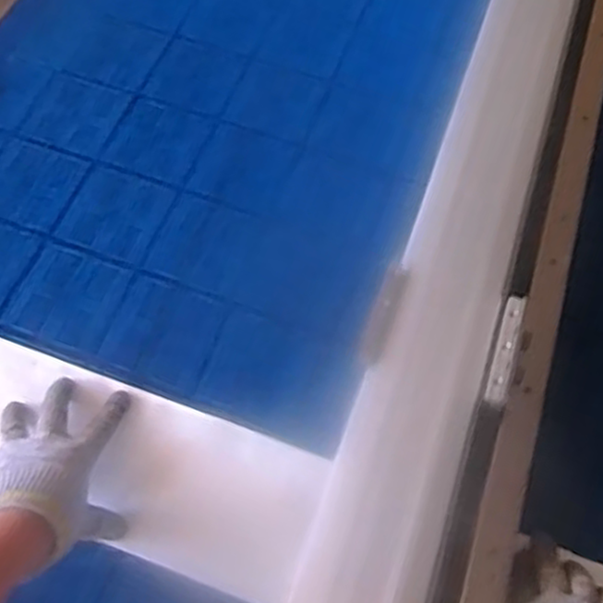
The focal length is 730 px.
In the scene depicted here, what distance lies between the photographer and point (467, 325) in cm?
59.3

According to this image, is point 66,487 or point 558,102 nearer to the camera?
point 66,487

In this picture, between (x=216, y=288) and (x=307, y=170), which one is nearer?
(x=216, y=288)

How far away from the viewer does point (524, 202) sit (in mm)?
652

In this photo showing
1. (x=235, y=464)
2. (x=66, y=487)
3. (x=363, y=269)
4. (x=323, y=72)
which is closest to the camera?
(x=66, y=487)

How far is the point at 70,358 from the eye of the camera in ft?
2.258

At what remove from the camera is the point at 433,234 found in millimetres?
634

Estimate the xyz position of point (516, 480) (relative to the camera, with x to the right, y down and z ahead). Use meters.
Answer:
(0.158, 0.130, 0.557)

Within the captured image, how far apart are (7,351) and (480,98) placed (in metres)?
0.506

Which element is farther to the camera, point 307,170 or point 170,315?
point 307,170

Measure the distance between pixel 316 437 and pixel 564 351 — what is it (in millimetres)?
255

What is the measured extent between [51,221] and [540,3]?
0.560m

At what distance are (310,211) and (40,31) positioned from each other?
1.328 feet

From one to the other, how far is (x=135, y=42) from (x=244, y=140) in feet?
0.634

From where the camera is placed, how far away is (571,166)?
2.264 feet

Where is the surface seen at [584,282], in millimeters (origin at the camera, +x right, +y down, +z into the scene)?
(285, -21, 742)

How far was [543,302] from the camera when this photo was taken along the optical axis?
60.3 centimetres

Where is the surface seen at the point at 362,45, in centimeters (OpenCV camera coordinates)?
(7.6, -31.8, 88.1)

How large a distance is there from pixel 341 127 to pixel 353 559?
48.1cm

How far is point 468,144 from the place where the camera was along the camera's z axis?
0.675m

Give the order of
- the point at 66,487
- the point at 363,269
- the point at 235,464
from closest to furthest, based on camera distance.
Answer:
the point at 66,487
the point at 235,464
the point at 363,269

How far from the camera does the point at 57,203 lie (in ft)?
2.462

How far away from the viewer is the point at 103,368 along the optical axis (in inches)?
26.98
